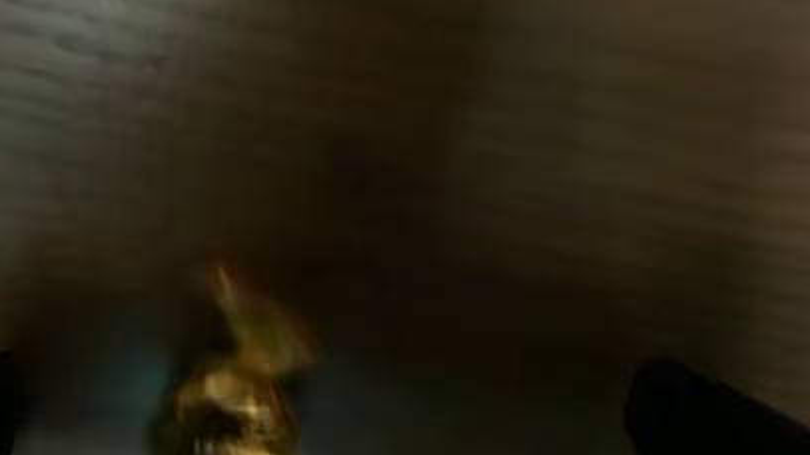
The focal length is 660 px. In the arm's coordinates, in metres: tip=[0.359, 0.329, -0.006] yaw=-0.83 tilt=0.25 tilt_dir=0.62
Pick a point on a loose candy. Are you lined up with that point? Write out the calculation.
Loose candy: pixel (226, 408)
Spot straight below the gripper: (330, 344)
Gap right in the picture ≈ -0.015 m
Gap up in the picture ≈ -0.006 m
Picture right, in the arm's axes = (cos(yaw), sin(yaw)) = (cos(-0.83), sin(-0.83)) = (0.675, -0.738)
Picture up, in the arm's axes = (-sin(yaw), cos(yaw)) = (0.738, 0.675)
Move = gap right × picture right + gap up × picture up = -0.015 × (0.675, -0.738) + (-0.006) × (0.738, 0.675) = (-0.015, 0.007) m
New position = tip + move = (0.359, 0.329) + (-0.015, 0.007) = (0.344, 0.336) m
Distance to move = √((-0.015)² + 0.007²) = 0.017 m
Lined up (within 0.02 m)? 0.017 < 0.02, so yes
